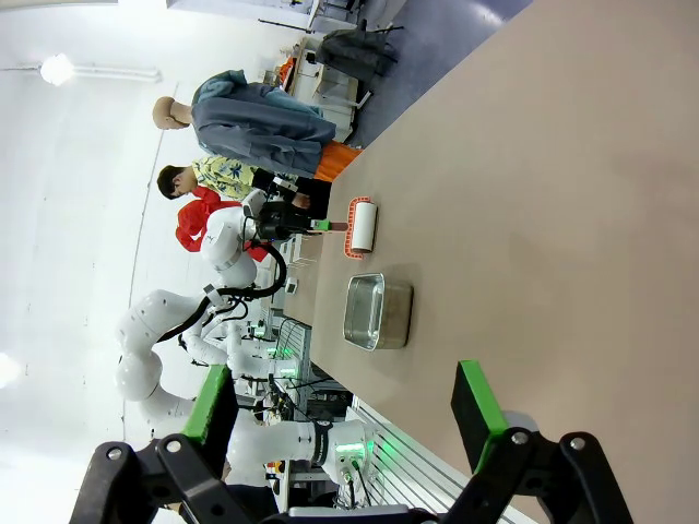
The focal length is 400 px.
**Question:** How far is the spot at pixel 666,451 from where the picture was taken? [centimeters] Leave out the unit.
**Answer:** 19.7

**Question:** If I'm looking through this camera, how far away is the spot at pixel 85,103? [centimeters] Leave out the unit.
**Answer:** 373.6

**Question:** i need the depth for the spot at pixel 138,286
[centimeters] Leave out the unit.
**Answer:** 401.0

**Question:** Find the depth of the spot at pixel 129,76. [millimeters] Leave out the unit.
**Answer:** 3837

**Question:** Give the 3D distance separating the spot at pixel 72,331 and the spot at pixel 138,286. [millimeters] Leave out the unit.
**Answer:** 1000

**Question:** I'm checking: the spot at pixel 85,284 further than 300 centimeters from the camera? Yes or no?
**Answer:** Yes

